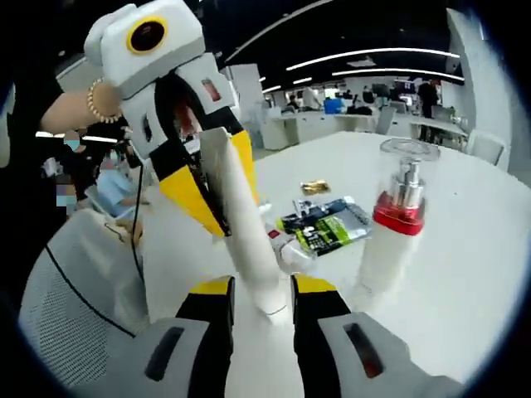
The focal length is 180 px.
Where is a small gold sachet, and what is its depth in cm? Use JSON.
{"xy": [315, 186], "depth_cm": 41.3}
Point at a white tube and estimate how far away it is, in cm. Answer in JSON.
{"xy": [241, 215], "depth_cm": 9.3}
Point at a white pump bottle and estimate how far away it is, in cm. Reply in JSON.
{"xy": [397, 224], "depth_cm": 8.2}
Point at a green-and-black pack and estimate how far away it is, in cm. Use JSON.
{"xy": [328, 224], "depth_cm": 28.0}
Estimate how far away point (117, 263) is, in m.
0.237
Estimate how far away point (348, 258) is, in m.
0.210
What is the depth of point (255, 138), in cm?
402.8
